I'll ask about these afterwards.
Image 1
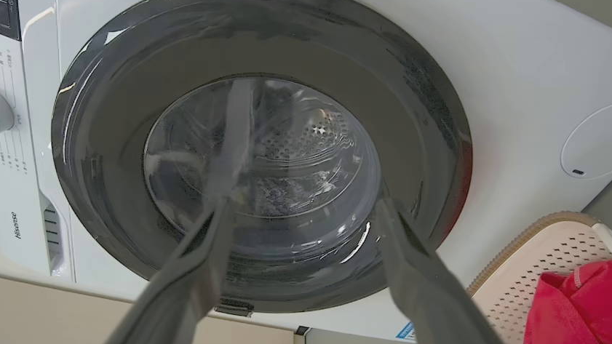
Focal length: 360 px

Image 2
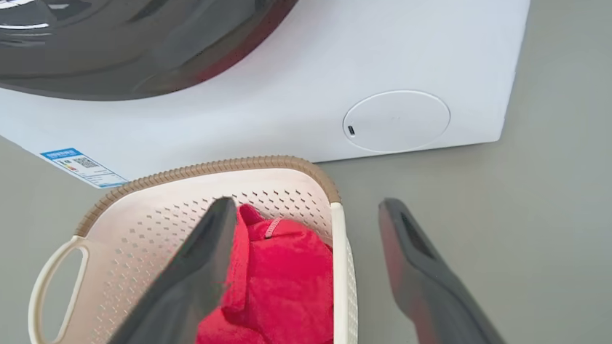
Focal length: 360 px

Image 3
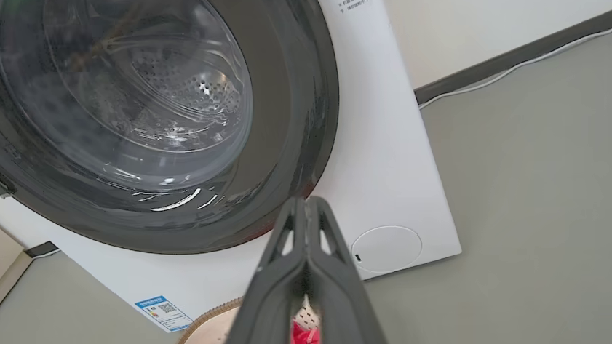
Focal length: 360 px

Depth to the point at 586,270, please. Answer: 0.461 m
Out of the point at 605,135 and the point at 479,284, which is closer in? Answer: the point at 479,284
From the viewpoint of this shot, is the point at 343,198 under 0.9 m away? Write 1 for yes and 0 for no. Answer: 1
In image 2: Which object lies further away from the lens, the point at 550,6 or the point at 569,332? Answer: the point at 550,6
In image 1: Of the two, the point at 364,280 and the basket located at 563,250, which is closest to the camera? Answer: the basket located at 563,250
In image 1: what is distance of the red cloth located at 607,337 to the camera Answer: 0.389 m
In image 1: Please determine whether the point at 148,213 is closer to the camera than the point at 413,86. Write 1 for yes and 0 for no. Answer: 0
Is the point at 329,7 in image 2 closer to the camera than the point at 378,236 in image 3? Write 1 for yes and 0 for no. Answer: 1
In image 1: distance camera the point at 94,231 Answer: 0.447 m
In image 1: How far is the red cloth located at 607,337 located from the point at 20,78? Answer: 0.683 m
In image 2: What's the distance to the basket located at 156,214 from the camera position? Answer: 0.387 m
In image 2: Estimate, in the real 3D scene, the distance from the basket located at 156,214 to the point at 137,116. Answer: 0.107 m
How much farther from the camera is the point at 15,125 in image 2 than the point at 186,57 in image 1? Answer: 0.080 m
